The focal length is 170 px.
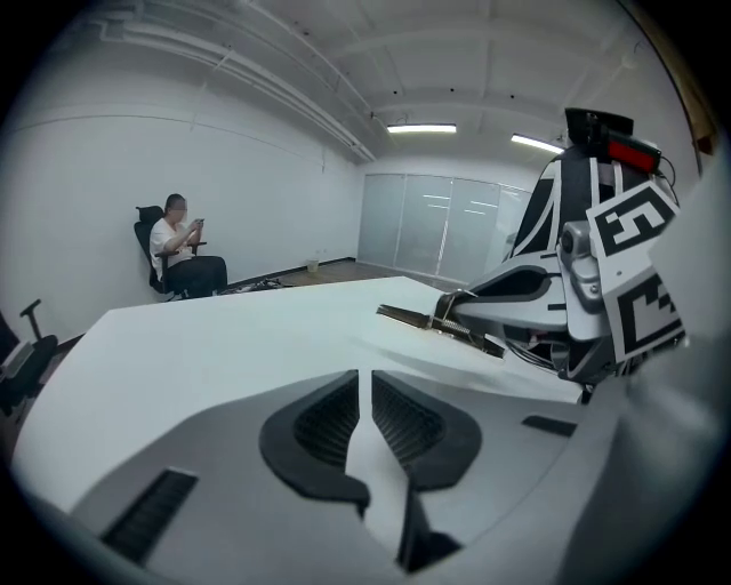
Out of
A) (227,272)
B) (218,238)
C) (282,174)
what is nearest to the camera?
(218,238)

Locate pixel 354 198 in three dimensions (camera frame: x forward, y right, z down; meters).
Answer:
(4.264, -0.224, -2.438)

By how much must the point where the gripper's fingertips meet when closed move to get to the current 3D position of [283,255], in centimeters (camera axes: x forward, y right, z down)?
(273.9, -140.2, -66.0)

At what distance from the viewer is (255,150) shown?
175.7cm

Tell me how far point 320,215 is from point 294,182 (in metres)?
0.920

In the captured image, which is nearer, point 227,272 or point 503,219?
point 227,272

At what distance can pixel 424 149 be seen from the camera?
325.0 centimetres

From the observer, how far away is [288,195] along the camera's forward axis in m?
2.541

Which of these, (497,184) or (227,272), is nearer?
(227,272)

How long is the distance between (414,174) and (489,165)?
1.736 m

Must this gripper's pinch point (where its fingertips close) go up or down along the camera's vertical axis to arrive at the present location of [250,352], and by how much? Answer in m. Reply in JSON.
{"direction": "down", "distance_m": 0.033}

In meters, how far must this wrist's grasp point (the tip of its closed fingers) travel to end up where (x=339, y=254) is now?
4.436

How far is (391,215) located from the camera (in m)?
4.082

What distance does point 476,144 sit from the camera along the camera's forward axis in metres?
2.725

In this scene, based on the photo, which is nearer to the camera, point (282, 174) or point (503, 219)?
point (282, 174)

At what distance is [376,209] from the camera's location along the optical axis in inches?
165.37

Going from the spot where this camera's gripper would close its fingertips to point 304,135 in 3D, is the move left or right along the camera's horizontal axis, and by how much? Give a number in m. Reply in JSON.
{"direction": "left", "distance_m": 1.032}

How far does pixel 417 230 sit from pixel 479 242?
1.454 meters

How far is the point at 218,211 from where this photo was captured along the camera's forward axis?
1.657 m

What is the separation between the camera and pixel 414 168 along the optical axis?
350.5 centimetres

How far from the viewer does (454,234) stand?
3.574 meters

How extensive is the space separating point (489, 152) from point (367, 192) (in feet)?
10.136

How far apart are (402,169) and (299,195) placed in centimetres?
257.1

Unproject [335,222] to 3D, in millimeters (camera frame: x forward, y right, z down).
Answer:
(3868, -654, -1590)

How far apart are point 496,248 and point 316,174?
408.8cm

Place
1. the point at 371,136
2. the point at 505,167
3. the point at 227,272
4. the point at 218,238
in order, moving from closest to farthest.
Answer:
the point at 218,238, the point at 227,272, the point at 505,167, the point at 371,136

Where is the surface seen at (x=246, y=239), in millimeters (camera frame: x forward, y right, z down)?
(2135, -1667, -720)
